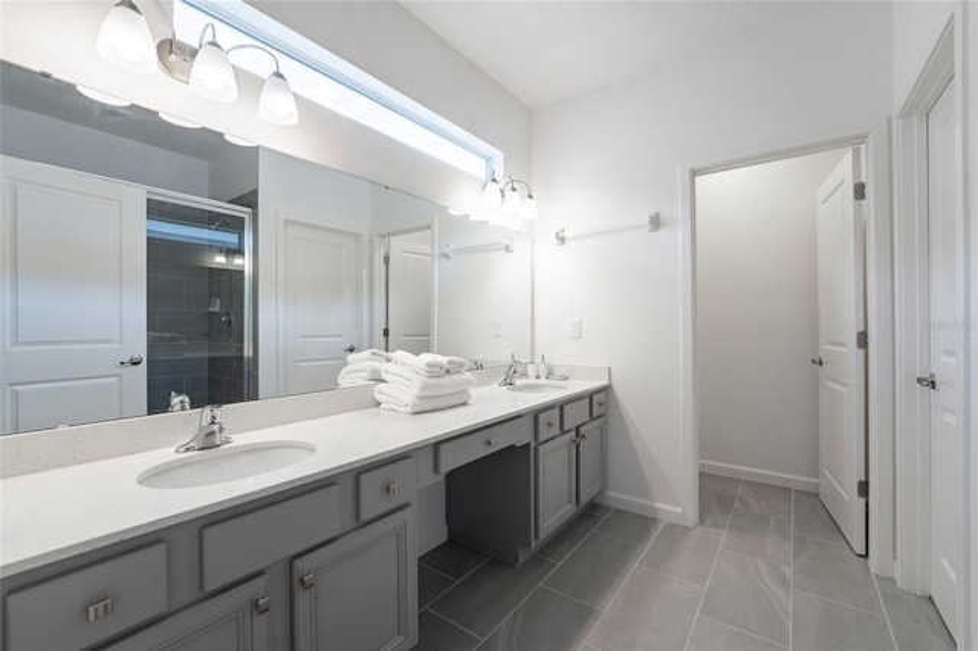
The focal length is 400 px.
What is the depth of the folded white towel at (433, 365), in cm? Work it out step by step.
Edge pixels: (390, 361), (467, 367)
Physical span ~ 32.3 cm
Span in the image = sqrt((467 - 390)**2 + (367 - 361)**2) = 77 px
Depth = focal length * physical span / span in the image = 400 * 32.3 / 77 = 167.8 cm
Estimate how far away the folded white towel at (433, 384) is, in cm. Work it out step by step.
Edge pixels: (380, 375), (474, 385)
Physical span ~ 39.1 cm
Span in the image = sqrt((474 - 380)**2 + (385 - 375)**2) = 95 px
Depth = focal length * physical span / span in the image = 400 * 39.1 / 95 = 164.6 cm
